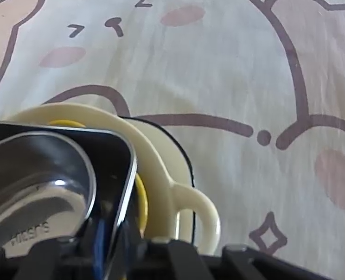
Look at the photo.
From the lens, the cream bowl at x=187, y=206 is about 192 millimetres away.
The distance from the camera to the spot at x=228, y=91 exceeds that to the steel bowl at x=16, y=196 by 132 millimetres.
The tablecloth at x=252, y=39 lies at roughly 341 millimetres from the camera.
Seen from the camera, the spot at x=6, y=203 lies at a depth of 177 millimetres.
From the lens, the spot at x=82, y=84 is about 334 millimetres away.
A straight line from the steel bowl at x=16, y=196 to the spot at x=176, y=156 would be 106 millimetres long.
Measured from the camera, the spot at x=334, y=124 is 279 millimetres away.
